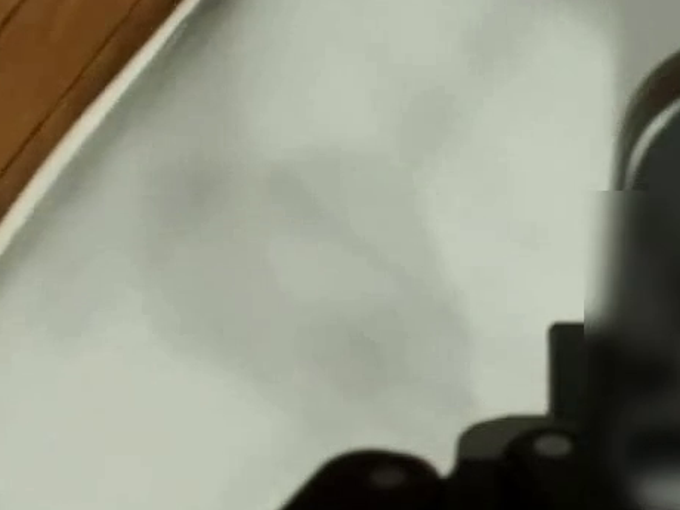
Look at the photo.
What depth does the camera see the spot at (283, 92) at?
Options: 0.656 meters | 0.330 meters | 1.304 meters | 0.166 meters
0.330 meters
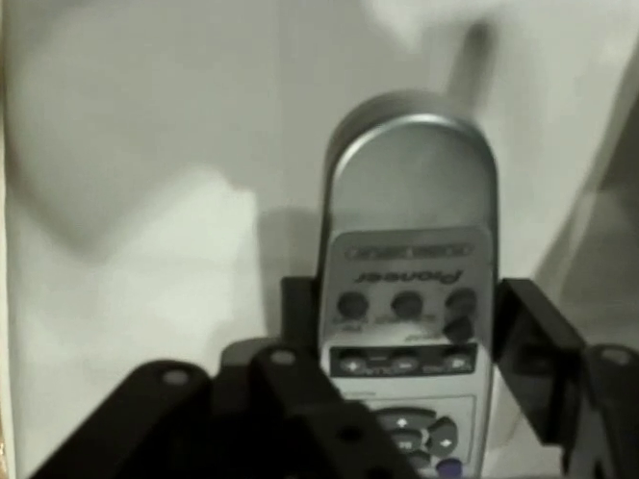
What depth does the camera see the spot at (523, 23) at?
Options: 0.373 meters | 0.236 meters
0.236 meters
